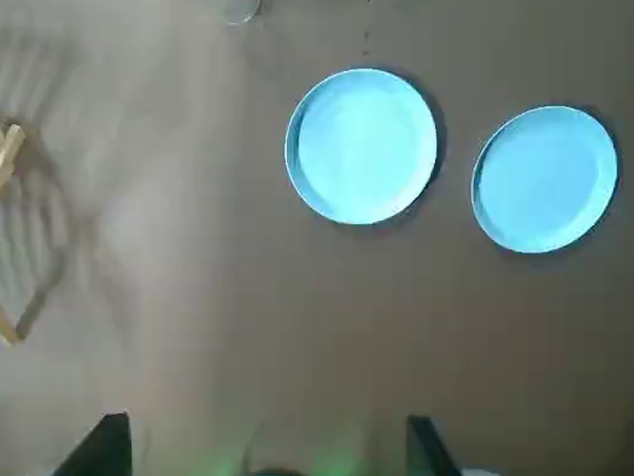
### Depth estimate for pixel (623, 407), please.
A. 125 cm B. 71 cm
B

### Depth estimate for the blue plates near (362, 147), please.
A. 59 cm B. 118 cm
A

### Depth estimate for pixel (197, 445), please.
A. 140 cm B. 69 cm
B

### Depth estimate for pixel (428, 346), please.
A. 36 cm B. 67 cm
B

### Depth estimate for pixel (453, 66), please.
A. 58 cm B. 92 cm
A

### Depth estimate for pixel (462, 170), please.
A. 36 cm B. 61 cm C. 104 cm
B

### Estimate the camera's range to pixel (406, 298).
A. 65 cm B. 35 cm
A

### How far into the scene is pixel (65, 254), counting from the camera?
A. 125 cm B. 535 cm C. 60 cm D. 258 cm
C

